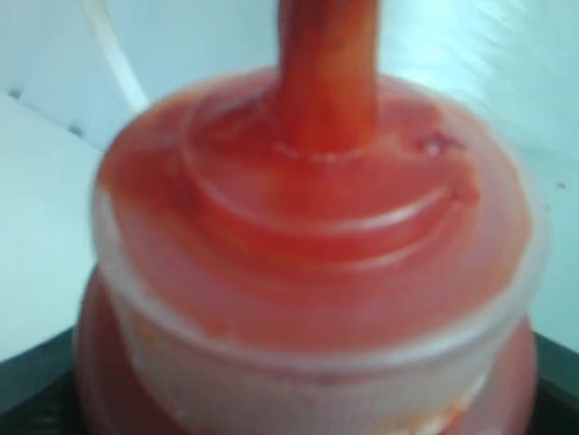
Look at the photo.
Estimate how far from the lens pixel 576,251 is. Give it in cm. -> The depth is 34.4 centimeters.
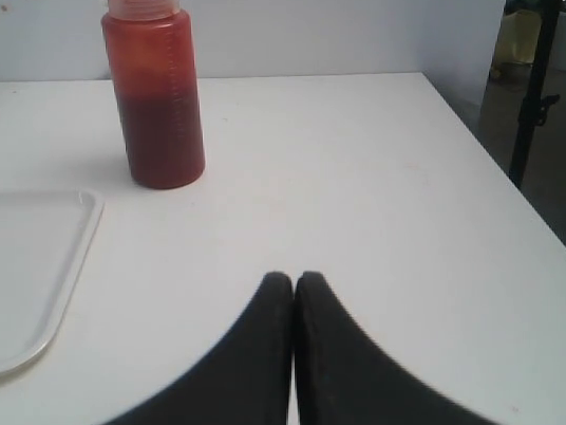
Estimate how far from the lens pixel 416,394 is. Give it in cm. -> The depth is 6.9 centimeters.
